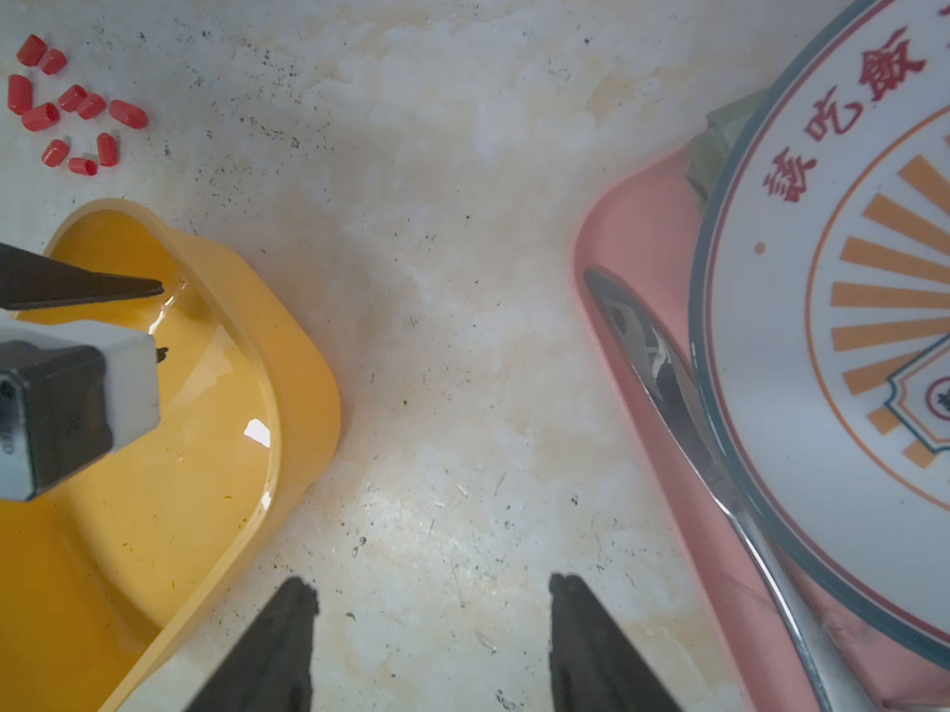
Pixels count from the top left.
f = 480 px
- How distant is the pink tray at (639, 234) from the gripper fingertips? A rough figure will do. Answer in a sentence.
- The distance from the fingertips to the pink tray at (639, 234) is 6 inches.
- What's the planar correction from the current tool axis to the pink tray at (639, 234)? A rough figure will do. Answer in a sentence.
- Aligning the claw with the pink tray at (639, 234) in the end effector's frame takes 3 inches right and 1 inch up.
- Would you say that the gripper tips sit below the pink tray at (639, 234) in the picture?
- Yes.
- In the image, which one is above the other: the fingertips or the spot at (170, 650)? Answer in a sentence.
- In the image, the fingertips are above the spot at (170, 650).
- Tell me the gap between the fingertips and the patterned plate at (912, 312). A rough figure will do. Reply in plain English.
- Distance from the fingertips to the patterned plate at (912, 312): 7 inches.
